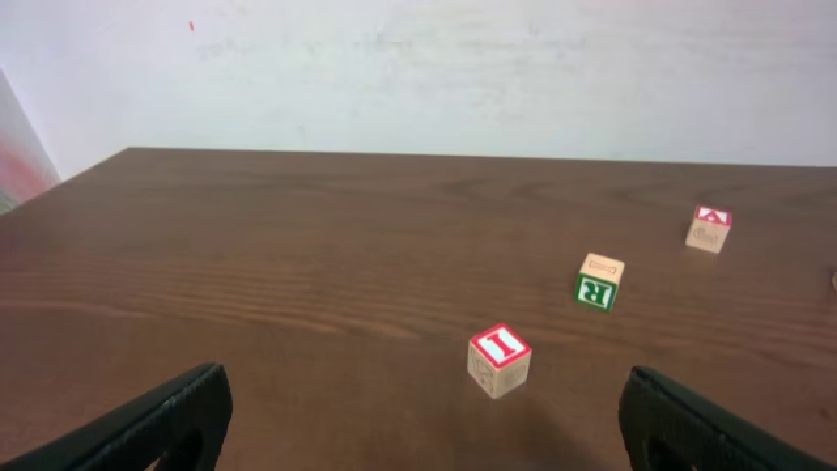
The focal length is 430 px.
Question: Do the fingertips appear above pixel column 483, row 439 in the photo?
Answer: Yes.

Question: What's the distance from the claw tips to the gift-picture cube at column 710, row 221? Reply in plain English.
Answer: Straight-line range from the fingertips to the gift-picture cube at column 710, row 221: 0.401 metres.

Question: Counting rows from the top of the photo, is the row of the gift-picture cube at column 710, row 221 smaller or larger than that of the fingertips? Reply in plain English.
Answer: The row number is smaller for the gift-picture cube at column 710, row 221.

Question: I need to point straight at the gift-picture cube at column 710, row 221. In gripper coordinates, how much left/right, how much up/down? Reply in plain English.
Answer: The alignment correction needed for the gift-picture cube at column 710, row 221 in the end effector's frame is 0.267 metres right and 0.088 metres down.

